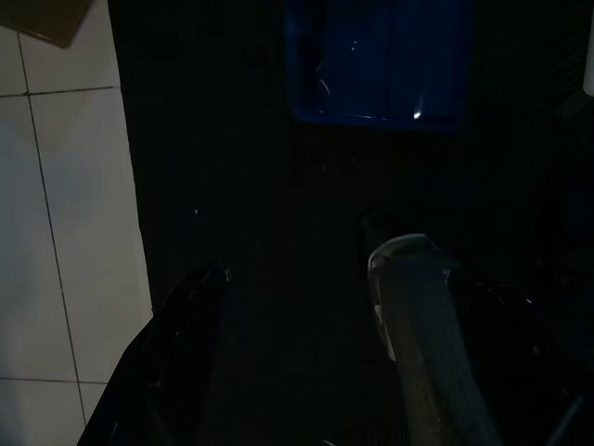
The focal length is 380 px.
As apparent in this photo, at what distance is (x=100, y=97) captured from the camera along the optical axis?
2.187ft

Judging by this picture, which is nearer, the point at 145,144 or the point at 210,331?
the point at 210,331

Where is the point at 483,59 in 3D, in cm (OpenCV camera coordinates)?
(28.6, -25.7, 58.3)

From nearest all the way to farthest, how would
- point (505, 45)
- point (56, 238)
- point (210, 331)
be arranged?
point (210, 331) → point (505, 45) → point (56, 238)

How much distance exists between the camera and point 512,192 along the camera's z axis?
0.598 meters

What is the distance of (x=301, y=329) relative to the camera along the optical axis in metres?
0.667

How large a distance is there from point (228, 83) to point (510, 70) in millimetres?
448

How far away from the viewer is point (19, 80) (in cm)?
68.3

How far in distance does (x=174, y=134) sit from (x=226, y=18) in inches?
8.19

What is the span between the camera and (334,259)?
2.112 ft

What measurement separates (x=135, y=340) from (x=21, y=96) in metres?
0.816

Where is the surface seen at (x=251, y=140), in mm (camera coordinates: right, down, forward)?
(-80, -139, 634)

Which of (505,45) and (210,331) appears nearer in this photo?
(210,331)

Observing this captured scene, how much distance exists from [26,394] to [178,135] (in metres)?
0.659

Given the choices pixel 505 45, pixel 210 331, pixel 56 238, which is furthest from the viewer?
pixel 56 238

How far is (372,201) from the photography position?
2.025 ft

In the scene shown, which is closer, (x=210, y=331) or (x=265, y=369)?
(x=210, y=331)

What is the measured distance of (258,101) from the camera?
624mm

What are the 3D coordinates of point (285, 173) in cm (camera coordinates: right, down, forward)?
(-2.4, -8.5, 63.6)

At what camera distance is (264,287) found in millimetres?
661

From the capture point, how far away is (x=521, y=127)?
23.09 inches

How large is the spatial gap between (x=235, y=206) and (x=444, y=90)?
0.383 metres

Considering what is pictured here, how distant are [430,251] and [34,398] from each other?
918mm
